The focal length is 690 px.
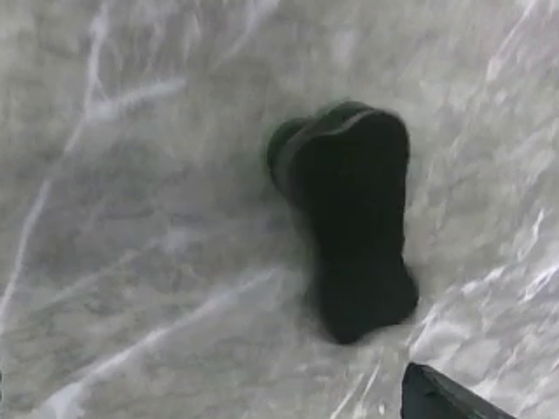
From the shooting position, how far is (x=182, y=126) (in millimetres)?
199

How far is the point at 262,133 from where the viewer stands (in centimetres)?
20.9

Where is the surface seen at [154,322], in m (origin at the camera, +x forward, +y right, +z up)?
(0.215, -0.040, -0.036)

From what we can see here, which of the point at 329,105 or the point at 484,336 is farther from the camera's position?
the point at 484,336

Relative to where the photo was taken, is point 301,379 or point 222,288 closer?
point 222,288

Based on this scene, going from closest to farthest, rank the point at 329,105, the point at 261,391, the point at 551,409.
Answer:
the point at 329,105 → the point at 261,391 → the point at 551,409

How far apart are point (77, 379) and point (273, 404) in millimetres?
72

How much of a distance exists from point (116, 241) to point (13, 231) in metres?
0.030

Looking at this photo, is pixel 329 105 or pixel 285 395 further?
pixel 285 395

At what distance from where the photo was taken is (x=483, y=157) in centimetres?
24.0

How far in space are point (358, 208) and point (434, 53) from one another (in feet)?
0.180

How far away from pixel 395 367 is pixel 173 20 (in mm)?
148

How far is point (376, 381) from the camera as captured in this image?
0.255 metres

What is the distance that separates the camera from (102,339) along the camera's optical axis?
210mm

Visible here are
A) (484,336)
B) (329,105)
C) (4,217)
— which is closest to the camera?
(4,217)

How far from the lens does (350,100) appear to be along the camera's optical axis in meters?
0.216

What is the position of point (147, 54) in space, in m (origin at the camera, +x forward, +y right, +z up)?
(0.190, -0.036, 0.042)

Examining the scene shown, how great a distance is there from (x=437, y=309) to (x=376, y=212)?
6.4cm

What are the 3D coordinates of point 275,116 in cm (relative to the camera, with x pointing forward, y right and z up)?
(20.9, -0.2, 2.7)

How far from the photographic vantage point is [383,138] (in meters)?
0.203

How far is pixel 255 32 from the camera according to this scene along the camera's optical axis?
0.652 feet

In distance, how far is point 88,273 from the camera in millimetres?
202

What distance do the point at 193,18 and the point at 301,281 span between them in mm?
90
